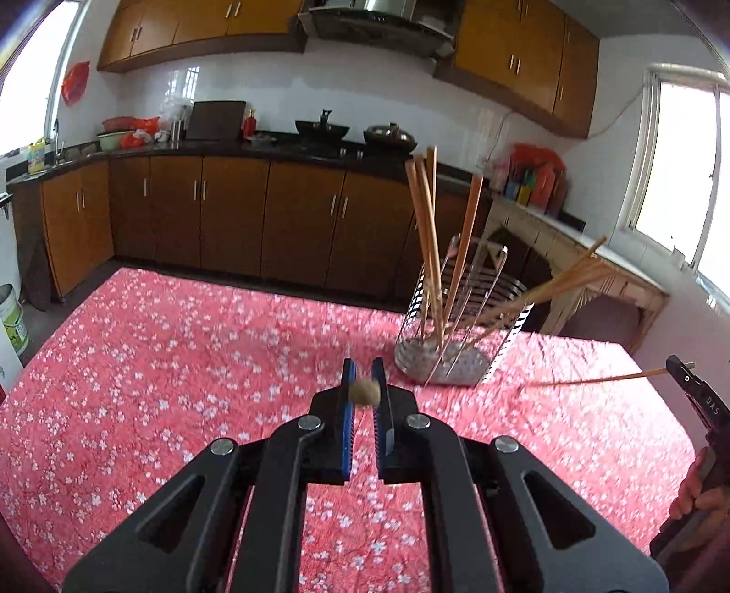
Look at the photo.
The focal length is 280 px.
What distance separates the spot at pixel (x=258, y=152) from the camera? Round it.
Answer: Measured from the camera, the spot at pixel (x=258, y=152) is 1.2m away.
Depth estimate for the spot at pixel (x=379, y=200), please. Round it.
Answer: Along the camera's viewing axis, the spot at pixel (x=379, y=200) is 1.4m out.
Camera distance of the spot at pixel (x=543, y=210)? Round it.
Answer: The distance between the lens and the spot at pixel (x=543, y=210) is 1.6m.
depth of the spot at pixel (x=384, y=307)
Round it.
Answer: The camera is separated from the spot at pixel (x=384, y=307) by 1.6m.
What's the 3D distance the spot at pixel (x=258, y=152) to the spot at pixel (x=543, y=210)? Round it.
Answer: The spot at pixel (x=258, y=152) and the spot at pixel (x=543, y=210) are 1.8m apart.
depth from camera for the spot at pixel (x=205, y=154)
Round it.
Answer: Measured from the camera, the spot at pixel (x=205, y=154) is 1.2m away.
